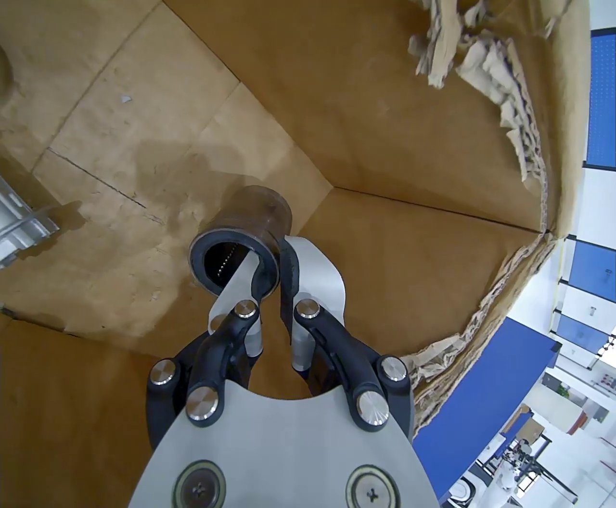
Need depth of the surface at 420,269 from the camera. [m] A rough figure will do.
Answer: 0.12 m
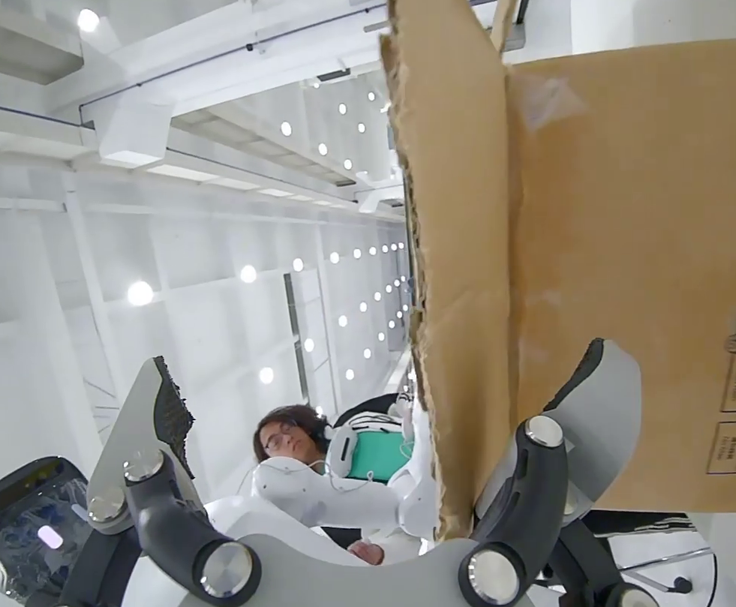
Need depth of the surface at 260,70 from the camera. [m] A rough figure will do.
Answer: 3.41 m
